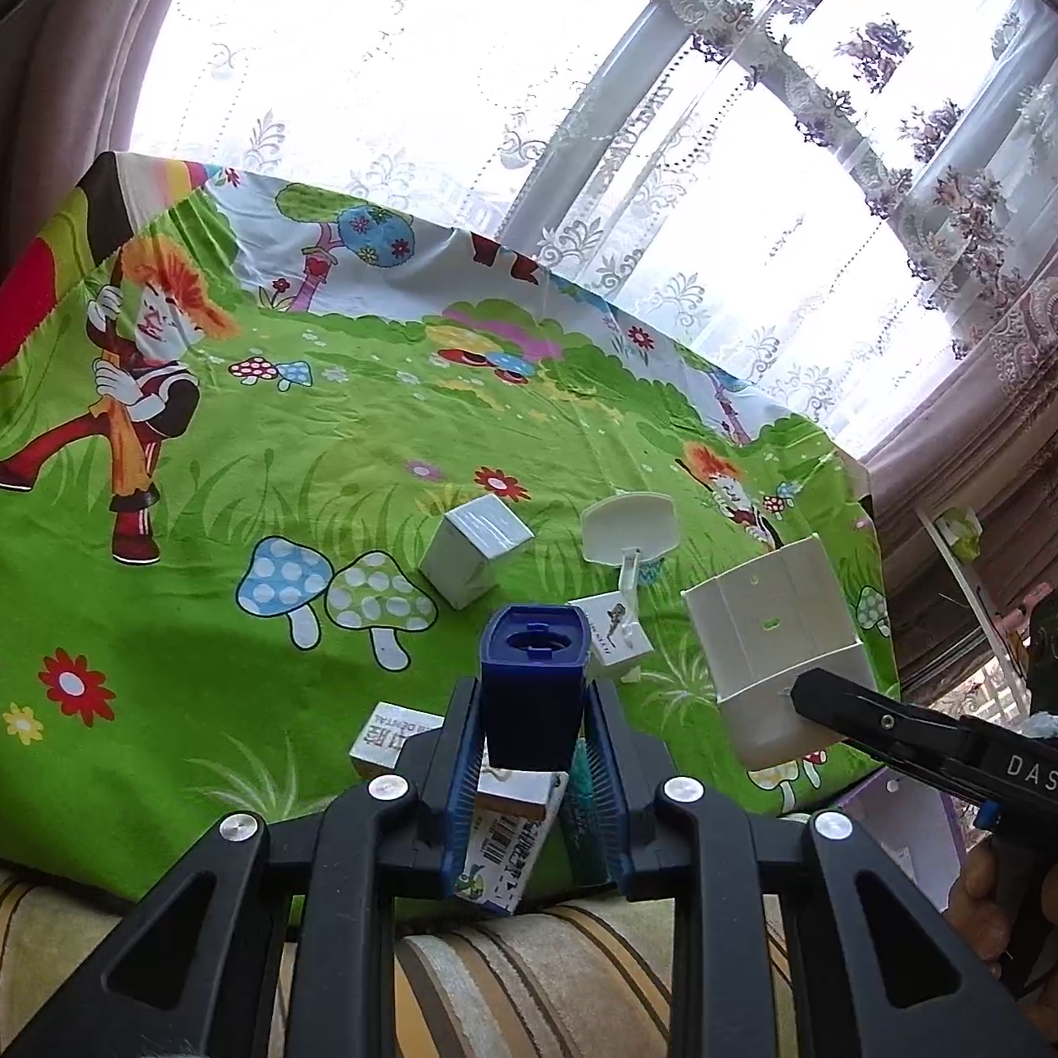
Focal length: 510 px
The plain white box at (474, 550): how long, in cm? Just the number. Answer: 5.7
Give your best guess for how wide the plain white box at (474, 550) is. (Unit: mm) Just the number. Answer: 34
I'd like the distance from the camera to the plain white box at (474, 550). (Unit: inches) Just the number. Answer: 9.5
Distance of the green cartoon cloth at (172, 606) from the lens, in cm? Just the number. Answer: 18.5
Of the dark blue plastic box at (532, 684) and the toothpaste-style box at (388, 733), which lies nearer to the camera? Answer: dark blue plastic box
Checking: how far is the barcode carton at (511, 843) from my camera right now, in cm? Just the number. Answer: 17.7
